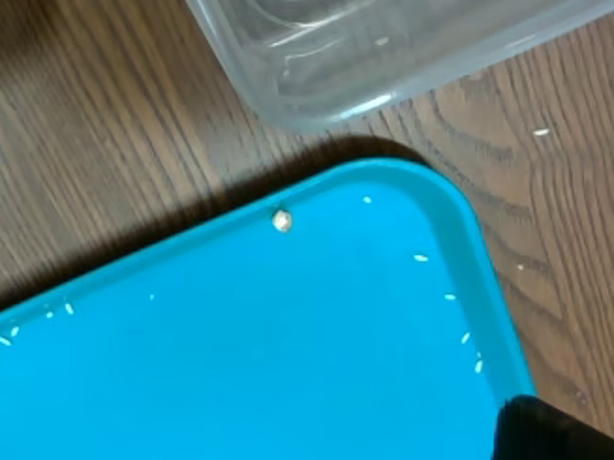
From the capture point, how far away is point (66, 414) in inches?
11.30

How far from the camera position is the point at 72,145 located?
245mm

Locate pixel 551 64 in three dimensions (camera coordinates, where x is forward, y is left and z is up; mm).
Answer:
(273, -101, 70)

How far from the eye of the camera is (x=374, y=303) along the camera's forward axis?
11.62 inches

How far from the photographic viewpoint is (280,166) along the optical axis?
266 mm

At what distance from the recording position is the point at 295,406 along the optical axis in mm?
309

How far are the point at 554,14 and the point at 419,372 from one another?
0.172 metres

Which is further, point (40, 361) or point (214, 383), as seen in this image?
point (214, 383)

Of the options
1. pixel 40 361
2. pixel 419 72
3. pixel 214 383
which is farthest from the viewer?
pixel 214 383

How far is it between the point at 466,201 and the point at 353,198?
46mm

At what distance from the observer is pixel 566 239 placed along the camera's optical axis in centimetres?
30.6

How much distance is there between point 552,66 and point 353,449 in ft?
0.674

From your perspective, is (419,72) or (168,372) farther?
(168,372)

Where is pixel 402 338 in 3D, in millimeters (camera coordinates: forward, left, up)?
(306, -44, -52)

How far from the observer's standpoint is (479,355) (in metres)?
0.316

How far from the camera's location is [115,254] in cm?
26.6

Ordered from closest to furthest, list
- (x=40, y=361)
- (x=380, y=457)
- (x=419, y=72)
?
(x=419, y=72) → (x=40, y=361) → (x=380, y=457)

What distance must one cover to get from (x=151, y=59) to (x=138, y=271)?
0.093 m

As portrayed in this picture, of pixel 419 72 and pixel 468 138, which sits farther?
pixel 468 138

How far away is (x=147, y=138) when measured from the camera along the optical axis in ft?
0.821

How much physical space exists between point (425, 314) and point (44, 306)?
0.177 m

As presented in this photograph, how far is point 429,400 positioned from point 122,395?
0.500 ft

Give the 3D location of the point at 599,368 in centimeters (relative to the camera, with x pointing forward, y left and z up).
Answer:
(33.8, -14.6, -7.0)
